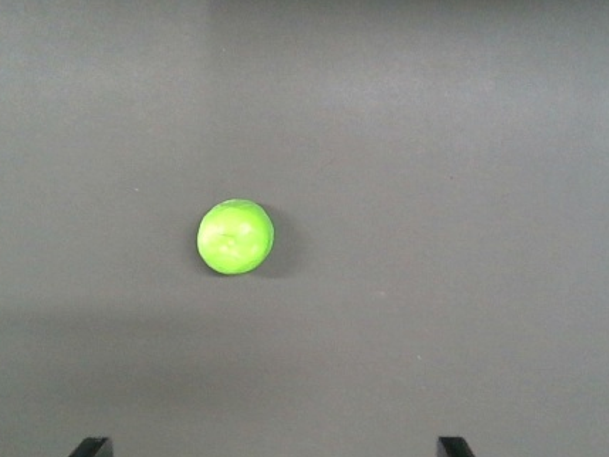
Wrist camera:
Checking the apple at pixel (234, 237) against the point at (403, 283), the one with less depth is the apple at pixel (234, 237).
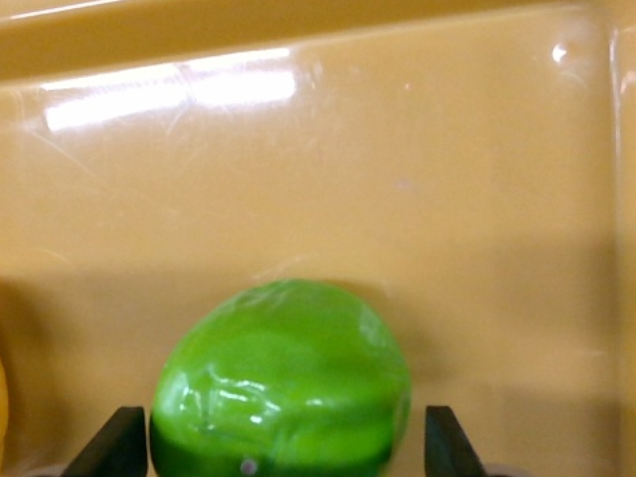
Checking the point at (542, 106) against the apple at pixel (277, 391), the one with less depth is the apple at pixel (277, 391).
